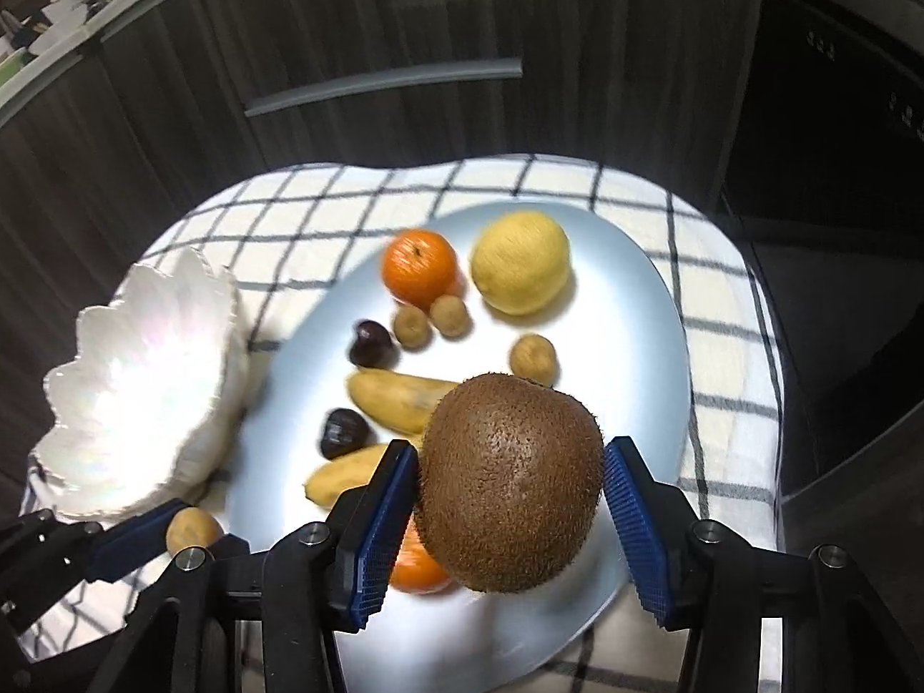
depth at the lemon at (x=521, y=261) (cm): 23.1
the lemon at (x=521, y=261) span across (cm): 5.8
the kiwi at (x=512, y=451) depth value (cm): 10.1
